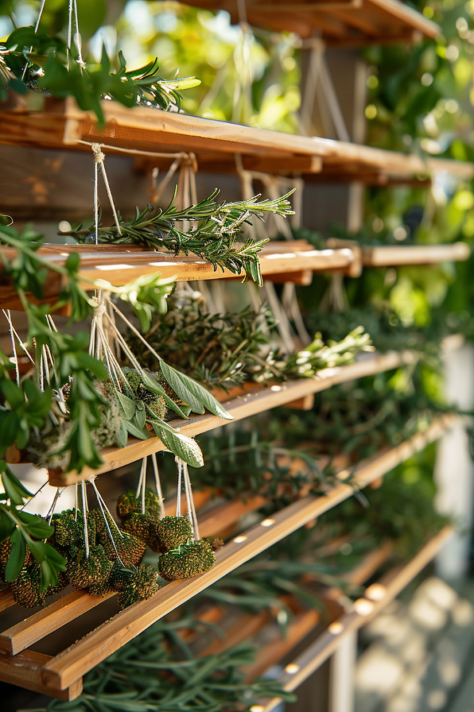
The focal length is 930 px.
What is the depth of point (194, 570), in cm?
87.7
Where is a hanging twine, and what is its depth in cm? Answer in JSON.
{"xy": [96, 189], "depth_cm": 83.9}
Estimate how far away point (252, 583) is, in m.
1.337
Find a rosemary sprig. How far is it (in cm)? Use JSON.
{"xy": [203, 232], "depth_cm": 85.7}
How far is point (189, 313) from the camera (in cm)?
101.7
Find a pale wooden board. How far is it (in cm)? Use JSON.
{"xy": [226, 564], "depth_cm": 91.6}
